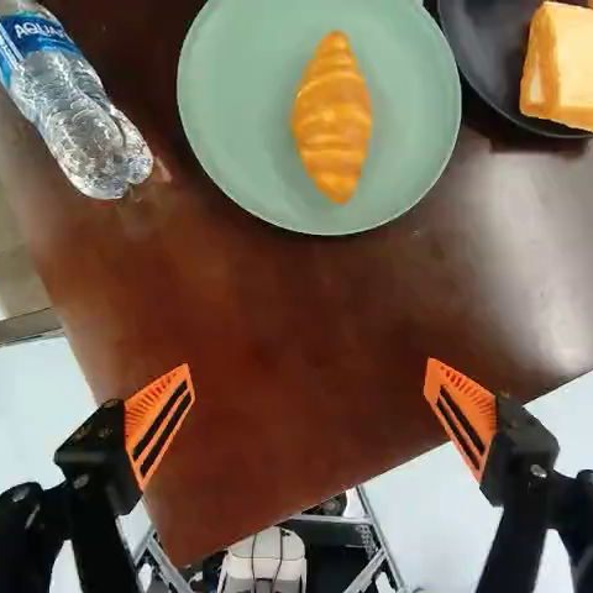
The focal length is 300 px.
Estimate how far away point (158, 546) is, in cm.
58.9
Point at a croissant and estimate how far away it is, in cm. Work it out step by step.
Pixel: (331, 116)
Endpoints: (331, 32), (331, 200)
Span in pixels = 200 − 32 = 168 px
True span ≈ 14.1 cm
Depth = focal length × true span / span in pixels = 300 × 14.1 / 168 = 25.2 cm
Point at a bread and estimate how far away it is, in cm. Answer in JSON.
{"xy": [592, 69], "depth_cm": 25.3}
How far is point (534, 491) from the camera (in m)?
0.100
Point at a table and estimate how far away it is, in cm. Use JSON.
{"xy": [276, 297], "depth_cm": 27.7}
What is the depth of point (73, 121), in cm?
21.1
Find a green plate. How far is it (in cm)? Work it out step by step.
Pixel: (239, 106)
Endpoints: (180, 117), (460, 117)
Span in pixels = 460 − 180 = 280 px
True span ≈ 25.1 cm
Depth = focal length × true span / span in pixels = 300 × 25.1 / 280 = 26.9 cm
